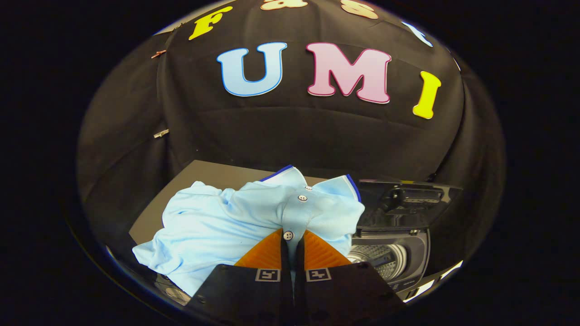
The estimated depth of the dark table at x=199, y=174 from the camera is 33.0cm.
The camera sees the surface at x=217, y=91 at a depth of 57.6cm.
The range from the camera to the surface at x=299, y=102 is 58.5cm.
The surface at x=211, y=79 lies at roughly 52.4cm from the camera.
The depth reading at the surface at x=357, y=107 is 55.5cm.
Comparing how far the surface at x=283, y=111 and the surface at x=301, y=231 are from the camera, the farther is the surface at x=283, y=111.
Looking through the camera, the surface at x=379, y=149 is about 66.2cm away.
